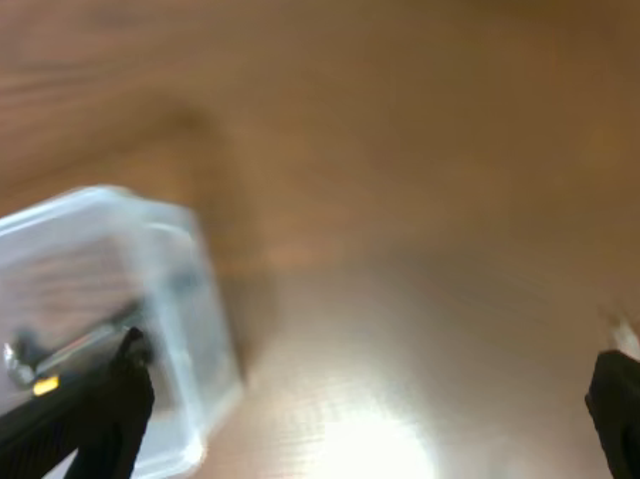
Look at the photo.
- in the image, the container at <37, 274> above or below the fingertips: above
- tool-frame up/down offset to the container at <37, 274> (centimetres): 13 down
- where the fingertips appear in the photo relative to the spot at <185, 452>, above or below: above
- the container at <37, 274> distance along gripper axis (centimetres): 27
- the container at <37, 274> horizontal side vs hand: left
